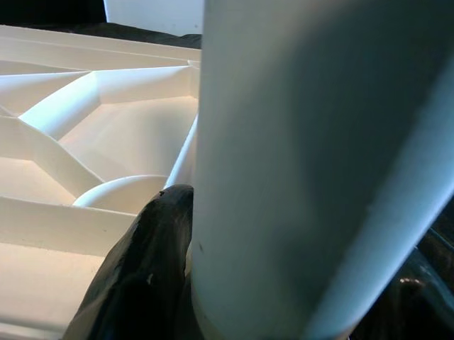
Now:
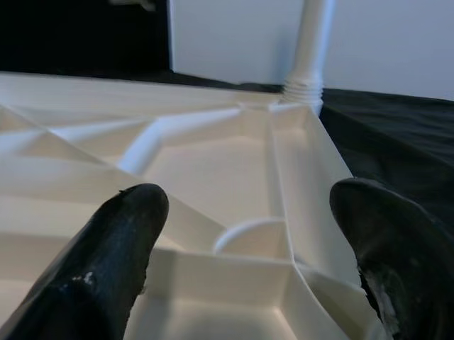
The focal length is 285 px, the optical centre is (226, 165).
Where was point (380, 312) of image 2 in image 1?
on the gripper
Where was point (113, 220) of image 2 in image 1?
on the gripper
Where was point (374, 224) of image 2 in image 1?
on the gripper
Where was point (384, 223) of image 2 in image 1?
on the gripper
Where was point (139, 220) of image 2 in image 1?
on the gripper
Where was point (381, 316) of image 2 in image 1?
on the gripper
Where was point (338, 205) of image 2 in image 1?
on the gripper
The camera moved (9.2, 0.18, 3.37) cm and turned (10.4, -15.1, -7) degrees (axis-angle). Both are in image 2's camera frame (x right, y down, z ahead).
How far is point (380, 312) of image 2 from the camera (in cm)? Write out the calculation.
Same point in image 1: it moves with the camera, so can't triangulate
Estimated depth ≈ 7.7 cm
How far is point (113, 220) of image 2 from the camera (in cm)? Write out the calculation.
Same point in image 1: it moves with the camera, so can't triangulate
Estimated depth ≈ 7.0 cm
